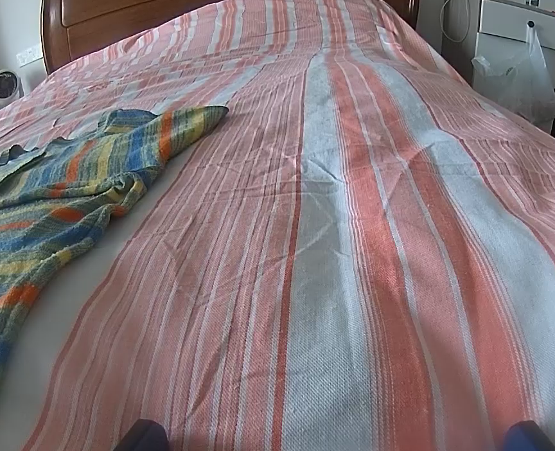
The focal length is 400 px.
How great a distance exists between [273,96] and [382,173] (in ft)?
0.729

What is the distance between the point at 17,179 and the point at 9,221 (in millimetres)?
98

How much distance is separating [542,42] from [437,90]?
1.248 meters

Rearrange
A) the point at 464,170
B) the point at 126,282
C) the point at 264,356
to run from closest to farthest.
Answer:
the point at 264,356, the point at 126,282, the point at 464,170

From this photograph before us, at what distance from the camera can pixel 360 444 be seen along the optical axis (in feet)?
0.318

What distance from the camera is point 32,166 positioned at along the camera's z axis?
340mm

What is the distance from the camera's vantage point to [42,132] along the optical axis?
52.7 cm

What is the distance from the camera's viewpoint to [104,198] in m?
0.242

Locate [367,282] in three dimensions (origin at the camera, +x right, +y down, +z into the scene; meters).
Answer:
(0.036, 0.023, 0.155)

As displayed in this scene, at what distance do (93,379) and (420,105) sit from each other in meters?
0.348

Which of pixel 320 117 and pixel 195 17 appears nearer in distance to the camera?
pixel 320 117

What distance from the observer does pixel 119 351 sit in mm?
132

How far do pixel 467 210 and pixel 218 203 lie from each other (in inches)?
5.38

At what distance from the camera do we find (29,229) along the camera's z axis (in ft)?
0.685

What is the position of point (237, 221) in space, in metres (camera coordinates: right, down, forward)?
(-0.021, -0.002, 0.208)

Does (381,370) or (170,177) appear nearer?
(381,370)

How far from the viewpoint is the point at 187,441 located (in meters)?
0.105

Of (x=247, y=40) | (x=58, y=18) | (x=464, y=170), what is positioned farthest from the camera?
(x=58, y=18)

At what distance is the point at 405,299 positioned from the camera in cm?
14.4

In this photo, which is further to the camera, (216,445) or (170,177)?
(170,177)

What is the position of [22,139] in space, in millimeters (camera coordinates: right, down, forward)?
(-406, -156, 535)

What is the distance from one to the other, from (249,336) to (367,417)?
2.02 inches

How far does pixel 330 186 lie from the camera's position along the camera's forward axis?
230 millimetres
